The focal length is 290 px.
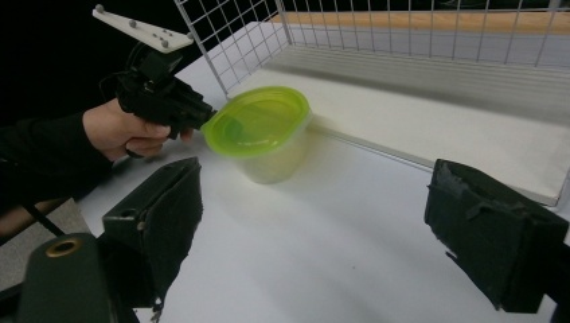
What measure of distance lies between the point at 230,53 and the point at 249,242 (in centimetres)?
43.9

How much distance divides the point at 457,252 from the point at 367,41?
41.6 centimetres

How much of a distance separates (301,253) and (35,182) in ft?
1.07

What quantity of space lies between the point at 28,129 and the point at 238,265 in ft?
0.89

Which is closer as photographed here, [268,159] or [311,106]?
[268,159]

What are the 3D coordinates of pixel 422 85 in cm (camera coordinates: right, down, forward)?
(15.1, -8.3, 31.8)

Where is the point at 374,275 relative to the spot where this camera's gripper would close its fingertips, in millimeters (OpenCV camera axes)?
(57, 77, 100)

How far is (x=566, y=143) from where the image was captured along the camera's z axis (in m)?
0.22

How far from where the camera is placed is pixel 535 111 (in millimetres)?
249

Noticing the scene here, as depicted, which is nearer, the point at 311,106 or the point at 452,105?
the point at 452,105

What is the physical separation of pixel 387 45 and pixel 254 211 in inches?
11.80

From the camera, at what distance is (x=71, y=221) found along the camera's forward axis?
122.9cm

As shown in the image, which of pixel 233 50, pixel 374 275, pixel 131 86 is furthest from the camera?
pixel 233 50

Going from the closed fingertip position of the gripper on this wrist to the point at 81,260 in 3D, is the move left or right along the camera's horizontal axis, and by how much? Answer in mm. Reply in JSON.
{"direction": "left", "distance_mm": 48}

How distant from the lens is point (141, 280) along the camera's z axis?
66mm

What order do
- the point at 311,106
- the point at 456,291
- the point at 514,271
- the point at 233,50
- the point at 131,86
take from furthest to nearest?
1. the point at 233,50
2. the point at 311,106
3. the point at 131,86
4. the point at 456,291
5. the point at 514,271

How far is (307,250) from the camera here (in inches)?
9.55

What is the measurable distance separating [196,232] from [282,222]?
0.09m

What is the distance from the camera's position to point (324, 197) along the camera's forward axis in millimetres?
274

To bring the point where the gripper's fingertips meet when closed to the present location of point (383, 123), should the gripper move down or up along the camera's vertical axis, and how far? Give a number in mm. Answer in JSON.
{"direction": "up", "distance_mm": 45}

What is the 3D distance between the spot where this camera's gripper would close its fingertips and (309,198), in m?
0.17

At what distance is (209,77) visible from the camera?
1.785ft

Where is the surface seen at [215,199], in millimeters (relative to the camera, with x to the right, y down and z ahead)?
(-75, 42, 317)

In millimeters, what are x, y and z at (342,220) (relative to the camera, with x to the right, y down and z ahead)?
(50, 51, 252)

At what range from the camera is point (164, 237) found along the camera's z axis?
0.232ft

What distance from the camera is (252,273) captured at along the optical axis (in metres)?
0.24

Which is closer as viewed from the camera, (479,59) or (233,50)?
(479,59)
